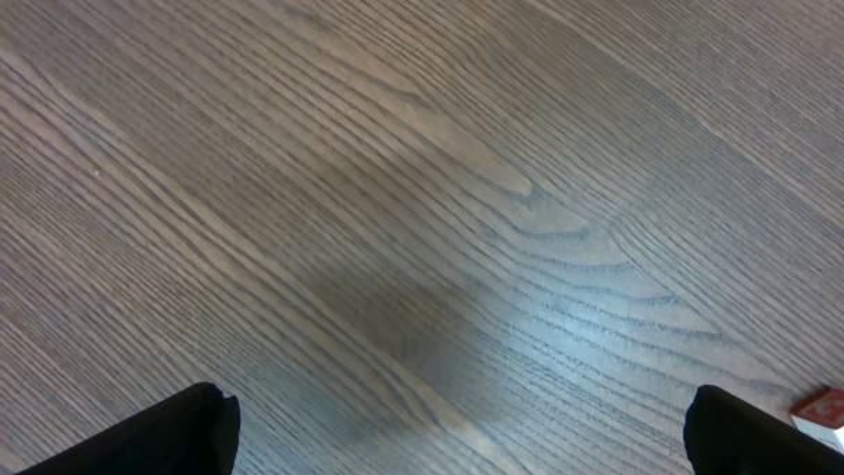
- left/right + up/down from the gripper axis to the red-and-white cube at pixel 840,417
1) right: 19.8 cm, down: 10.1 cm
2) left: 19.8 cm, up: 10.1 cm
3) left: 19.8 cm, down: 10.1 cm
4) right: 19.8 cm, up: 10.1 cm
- 1
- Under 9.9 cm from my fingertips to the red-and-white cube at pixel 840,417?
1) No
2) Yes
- 1
